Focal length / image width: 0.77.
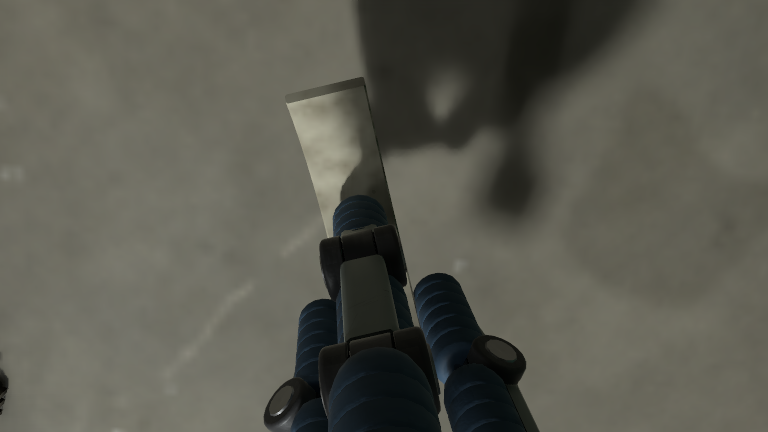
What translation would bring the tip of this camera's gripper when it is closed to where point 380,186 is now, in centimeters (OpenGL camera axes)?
(0.1, 3.4, -0.8)

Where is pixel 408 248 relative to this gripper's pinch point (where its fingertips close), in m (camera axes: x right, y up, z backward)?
(0.013, 0.010, -0.090)

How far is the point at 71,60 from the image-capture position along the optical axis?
238 millimetres

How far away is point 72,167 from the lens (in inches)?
9.77

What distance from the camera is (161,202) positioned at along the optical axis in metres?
0.254

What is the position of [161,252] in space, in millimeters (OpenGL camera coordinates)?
(-97, -16, -259)

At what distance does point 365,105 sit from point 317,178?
2.8 cm

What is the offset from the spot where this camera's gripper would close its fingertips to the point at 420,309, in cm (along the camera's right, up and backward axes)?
(1.3, -0.3, -0.3)

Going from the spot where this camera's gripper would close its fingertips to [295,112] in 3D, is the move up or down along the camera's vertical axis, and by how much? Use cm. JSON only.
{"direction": "up", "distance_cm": 5.3}

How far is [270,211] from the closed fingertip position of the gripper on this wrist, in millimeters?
99

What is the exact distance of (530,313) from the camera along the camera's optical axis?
0.904 ft

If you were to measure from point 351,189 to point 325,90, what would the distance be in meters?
0.034

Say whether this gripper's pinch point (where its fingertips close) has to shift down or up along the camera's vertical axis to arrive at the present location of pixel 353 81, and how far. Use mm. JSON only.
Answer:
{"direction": "up", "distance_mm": 61}

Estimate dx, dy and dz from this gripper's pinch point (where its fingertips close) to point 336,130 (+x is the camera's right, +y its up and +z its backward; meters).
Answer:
(-0.012, 0.049, 0.004)

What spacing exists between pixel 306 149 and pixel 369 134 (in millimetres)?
19

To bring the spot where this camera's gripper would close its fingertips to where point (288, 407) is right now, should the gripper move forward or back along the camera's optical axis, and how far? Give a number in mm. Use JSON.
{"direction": "back", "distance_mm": 26}

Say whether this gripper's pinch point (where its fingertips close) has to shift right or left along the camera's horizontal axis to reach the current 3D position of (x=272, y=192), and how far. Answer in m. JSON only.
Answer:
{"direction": "left", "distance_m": 0.046}

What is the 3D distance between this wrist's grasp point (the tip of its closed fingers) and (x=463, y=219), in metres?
0.099

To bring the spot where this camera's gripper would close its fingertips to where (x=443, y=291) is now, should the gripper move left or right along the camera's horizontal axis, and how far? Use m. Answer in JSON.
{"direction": "right", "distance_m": 0.020}

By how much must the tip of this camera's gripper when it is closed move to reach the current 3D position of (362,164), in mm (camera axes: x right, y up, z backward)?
(-4, 40, -4)
